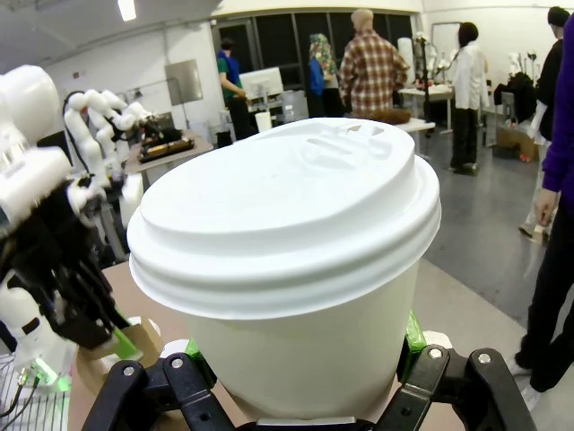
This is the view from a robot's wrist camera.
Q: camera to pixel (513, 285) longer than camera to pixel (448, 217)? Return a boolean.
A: False
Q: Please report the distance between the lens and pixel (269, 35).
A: 18.3 ft
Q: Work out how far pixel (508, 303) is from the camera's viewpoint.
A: 5.2 ft
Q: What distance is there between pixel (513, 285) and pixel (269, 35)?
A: 19.3 ft
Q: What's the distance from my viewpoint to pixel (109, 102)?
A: 6.8 ft
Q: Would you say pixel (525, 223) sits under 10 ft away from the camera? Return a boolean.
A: True
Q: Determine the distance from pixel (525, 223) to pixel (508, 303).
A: 3.2 ft
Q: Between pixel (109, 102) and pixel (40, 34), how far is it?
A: 8.3 ft
